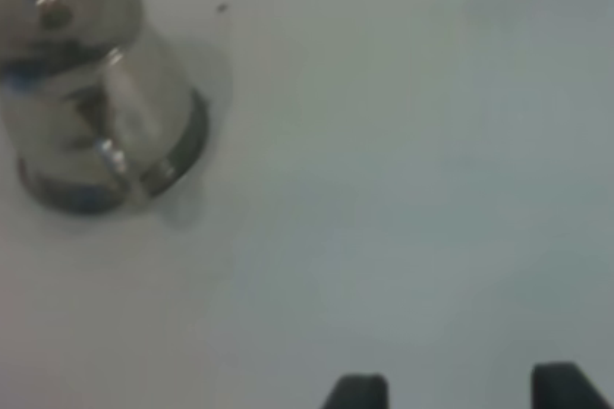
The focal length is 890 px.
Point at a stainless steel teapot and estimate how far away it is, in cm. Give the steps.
Position in the image: (106, 122)
Edge pixels: (2, 113), (149, 28)
Apparent size = √((149 − 2)² + (113 − 28)²) = 170 px
Physical size ≈ 7.4 cm
Distance from the camera = focal length × physical size ÷ apparent size = 890 × 7.4 ÷ 170 = 38.7 cm
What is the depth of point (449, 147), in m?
0.463
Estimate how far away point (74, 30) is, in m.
0.380
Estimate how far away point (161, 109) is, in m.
0.424
